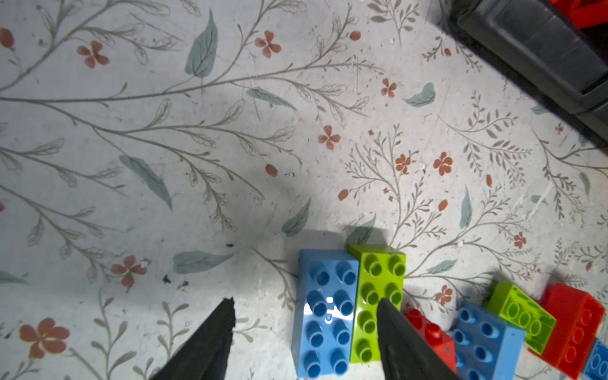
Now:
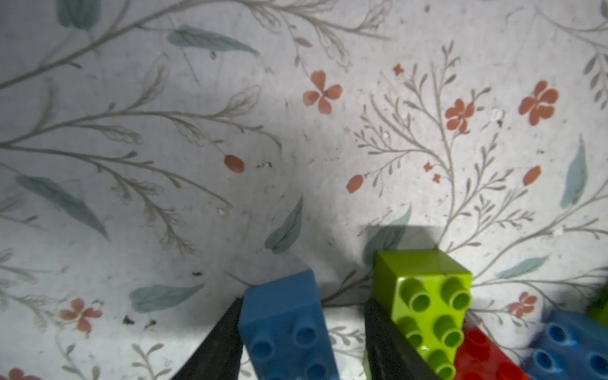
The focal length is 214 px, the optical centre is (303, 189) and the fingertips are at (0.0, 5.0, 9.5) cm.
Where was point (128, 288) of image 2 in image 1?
[174, 250]
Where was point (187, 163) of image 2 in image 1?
[241, 165]
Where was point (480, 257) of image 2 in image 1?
[417, 256]
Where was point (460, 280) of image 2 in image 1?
[399, 257]
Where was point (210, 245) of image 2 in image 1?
[244, 224]
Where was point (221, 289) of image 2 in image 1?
[244, 259]
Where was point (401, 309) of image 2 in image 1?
[364, 276]
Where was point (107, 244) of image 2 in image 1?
[170, 213]
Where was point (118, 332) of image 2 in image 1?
[155, 290]
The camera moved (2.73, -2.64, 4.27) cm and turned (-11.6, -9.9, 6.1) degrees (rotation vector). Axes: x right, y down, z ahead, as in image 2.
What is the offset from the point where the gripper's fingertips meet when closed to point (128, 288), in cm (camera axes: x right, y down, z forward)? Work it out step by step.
Same point in image 1: (174, 250)
Lens distortion: small
Without the rotation = (174, 250) rotated by (11.6, 9.9, -6.1) degrees = (228, 212)
Shift in x = 228 - 128 = 100 px
Pixels from centre = 228 - 303 = -75 px
Depth = (focal length × move right - pixels from centre × move ahead) / shift = (214 × 2.73 - (-75) × 4.27) / 100 = (584.22 - (-320.25)) / 100 = 904.47 / 100 = 9.0 cm
Right of the camera ≈ -7.5 cm
Down from the camera ≈ 3.9 cm
Offset = (right, down, depth) - fingertips = (-7.5, 3.9, 9.0) - (0.0, 5.0, 9.5) = (-7.5, -1.1, -0.5) cm
Between the fingers? no
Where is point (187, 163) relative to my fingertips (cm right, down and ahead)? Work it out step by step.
Same point in image 1: (241, 165)
Lens distortion: small
Without the rotation = (241, 165) rotated by (11.6, 9.9, -6.1) degrees = (273, 126)
Shift in x = 273 - 187 = 86 px
Pixels from centre = 273 - 303 = -30 px
Depth = (focal length × move right - pixels from centre × move ahead) / shift = (214 × 2.73 - (-30) × 4.27) / 86 = (584.22 - (-128.1)) / 86 = 712.32 / 86 = 8.3 cm
Right of the camera = (x - centre x) × depth / focal length = (187 - 303) × 8.3 / 214 = -4.5 cm
Down from the camera = (y - centre y) × depth / focal length = (163 - 189) × 8.3 / 214 = -1.0 cm
Offset = (right, down, depth) - fingertips = (-4.5, -1.0, 8.3) - (0.0, 5.0, 9.5) = (-4.5, -6.0, -1.2) cm
Between the fingers? no
